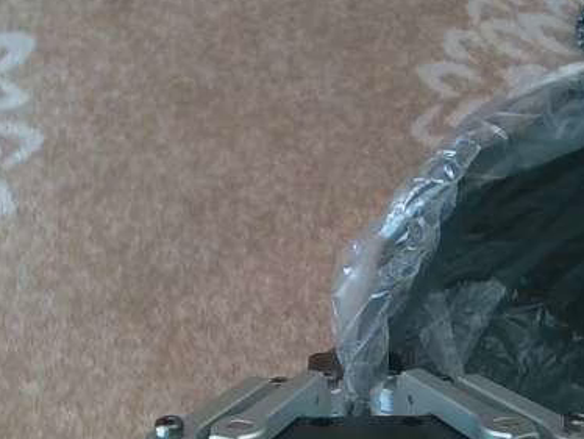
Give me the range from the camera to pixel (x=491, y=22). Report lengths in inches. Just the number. 21.6
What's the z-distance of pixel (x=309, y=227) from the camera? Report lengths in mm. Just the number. 470
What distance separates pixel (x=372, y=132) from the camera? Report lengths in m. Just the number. 0.503
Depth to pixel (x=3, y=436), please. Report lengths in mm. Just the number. 412
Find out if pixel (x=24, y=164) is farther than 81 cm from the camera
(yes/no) no
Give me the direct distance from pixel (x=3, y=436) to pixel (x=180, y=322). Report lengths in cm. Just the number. 13.4
